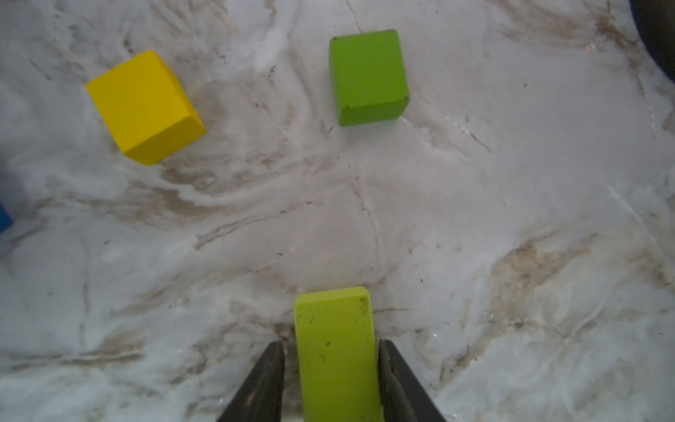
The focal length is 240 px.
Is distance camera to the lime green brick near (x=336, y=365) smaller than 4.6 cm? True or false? false
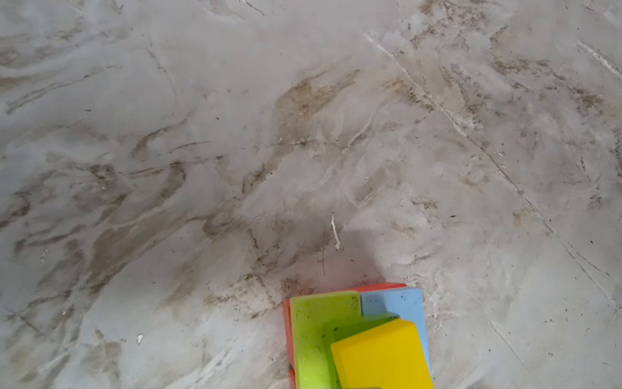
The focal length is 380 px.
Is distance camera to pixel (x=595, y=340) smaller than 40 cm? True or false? true
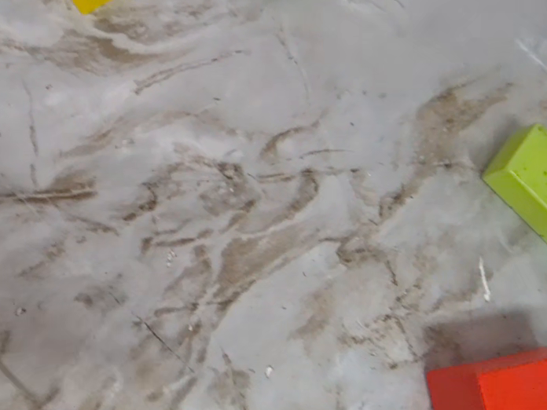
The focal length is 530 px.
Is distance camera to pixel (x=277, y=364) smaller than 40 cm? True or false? true
